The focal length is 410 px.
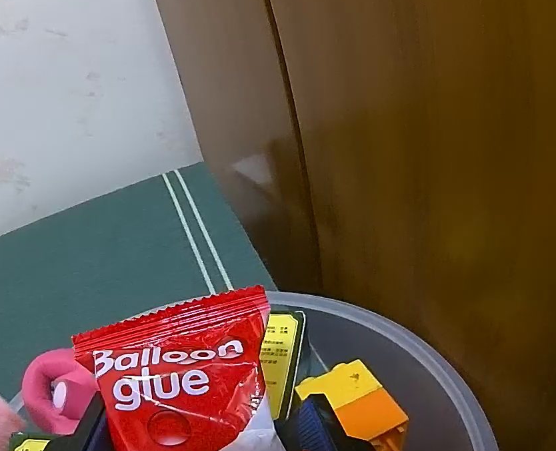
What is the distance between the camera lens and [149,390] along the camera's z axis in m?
0.093

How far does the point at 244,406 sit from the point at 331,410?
2.2cm

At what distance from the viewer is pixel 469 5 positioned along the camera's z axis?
92 millimetres

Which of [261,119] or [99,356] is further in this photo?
[261,119]

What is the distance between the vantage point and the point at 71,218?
34.5 cm

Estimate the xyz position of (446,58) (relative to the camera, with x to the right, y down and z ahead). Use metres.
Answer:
(0.052, -0.052, 0.110)

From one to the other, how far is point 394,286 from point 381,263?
0.013 m

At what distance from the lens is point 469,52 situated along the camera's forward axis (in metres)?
0.101

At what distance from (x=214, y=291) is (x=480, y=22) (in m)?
0.226

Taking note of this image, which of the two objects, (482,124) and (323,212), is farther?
(323,212)

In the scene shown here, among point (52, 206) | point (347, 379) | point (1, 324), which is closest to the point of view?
point (347, 379)

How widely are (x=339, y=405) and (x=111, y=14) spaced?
59.5 centimetres

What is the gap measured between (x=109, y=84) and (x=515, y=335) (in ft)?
1.974

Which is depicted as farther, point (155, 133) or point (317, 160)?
point (155, 133)

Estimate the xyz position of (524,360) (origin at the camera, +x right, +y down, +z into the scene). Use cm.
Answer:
(8.4, 4.0, 11.4)

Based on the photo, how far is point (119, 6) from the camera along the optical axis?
20.25 inches

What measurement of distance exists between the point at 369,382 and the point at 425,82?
0.368 feet

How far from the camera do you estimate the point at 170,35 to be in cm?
51.8

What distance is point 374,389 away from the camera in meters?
0.147

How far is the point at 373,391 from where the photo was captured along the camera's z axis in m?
0.147

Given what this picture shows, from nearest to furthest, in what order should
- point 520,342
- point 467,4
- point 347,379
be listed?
point 467,4, point 520,342, point 347,379

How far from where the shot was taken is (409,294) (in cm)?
17.9

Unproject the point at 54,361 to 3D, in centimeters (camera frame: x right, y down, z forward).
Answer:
(-10.1, 6.0, 15.8)
